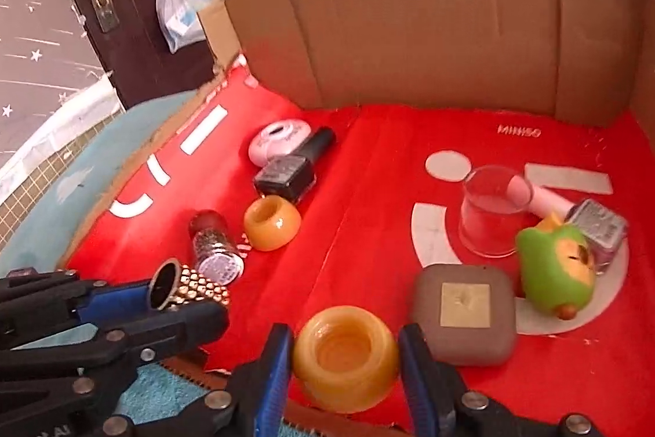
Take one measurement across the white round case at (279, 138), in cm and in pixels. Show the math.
Actual span ≈ 5.4 cm
Opposite edges: (249, 159), (304, 121)
Span in the image = sqrt((304 - 249)^2 + (159 - 121)^2) = 67 px
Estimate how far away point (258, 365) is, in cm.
9.5
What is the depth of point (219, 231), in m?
0.208
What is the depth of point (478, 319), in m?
0.143
